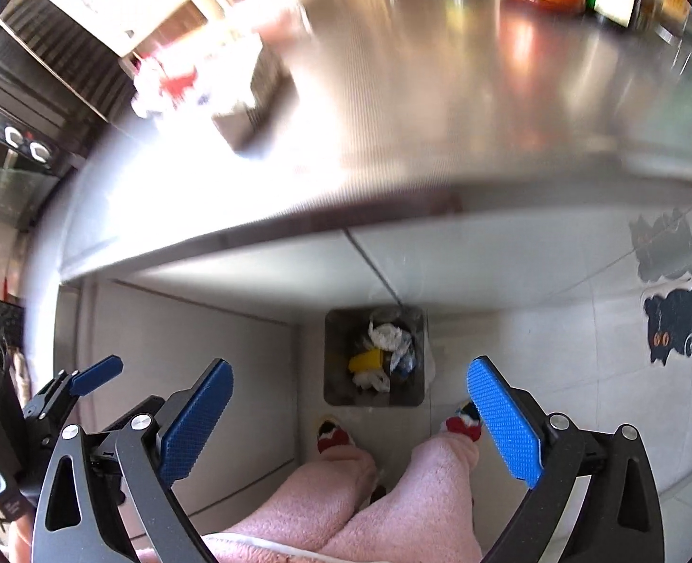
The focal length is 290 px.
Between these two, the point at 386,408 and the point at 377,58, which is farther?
the point at 386,408

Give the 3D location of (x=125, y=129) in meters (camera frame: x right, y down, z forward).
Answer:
(-0.290, -0.199, 0.262)

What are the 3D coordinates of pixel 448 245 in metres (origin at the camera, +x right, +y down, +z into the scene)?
(0.094, -0.033, 0.256)

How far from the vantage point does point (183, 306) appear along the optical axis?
19.47 inches

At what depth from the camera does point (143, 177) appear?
0.198 meters

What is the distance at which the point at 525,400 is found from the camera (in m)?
0.069

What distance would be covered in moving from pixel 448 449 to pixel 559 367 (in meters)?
0.503

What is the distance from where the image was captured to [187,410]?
0.068m

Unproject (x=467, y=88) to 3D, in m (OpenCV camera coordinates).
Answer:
(0.066, -0.105, 0.123)

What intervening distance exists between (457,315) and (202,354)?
71.0cm

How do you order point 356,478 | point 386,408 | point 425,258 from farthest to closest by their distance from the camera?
point 386,408, point 356,478, point 425,258

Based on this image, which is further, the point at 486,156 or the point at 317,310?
the point at 317,310

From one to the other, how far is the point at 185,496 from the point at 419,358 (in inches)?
22.29

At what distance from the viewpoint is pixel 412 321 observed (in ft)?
1.925

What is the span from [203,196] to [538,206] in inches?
7.50

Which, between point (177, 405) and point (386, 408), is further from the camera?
point (386, 408)

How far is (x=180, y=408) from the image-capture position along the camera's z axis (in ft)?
0.223

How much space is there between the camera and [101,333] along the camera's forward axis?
1.002 ft

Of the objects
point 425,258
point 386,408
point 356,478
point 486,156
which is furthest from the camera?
point 386,408

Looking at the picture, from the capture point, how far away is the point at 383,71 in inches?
5.62

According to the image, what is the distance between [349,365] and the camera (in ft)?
2.288

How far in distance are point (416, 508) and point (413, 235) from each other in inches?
16.09

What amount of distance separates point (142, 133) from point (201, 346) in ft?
1.387
